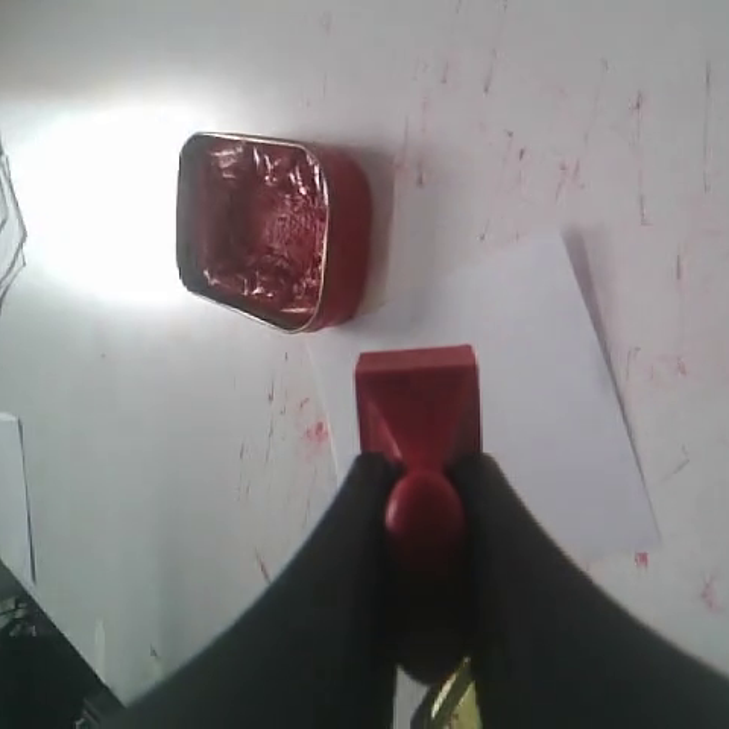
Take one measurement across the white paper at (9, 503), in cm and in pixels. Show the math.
Actual span ≈ 16.1 cm
Endpoints: (0, 414), (18, 577)
Span in pixels = √((18 - 0)² + (577 - 414)²) = 164 px
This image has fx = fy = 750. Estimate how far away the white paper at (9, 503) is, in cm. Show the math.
Depth = focal length × actual span / span in pixels = 750 × 16.1 / 164 = 73.6 cm
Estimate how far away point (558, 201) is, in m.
0.244
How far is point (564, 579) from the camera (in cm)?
8.0
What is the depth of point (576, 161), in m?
0.239
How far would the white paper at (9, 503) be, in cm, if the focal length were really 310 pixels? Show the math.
Depth = focal length × actual span / span in pixels = 310 × 16.1 / 164 = 30.4 cm
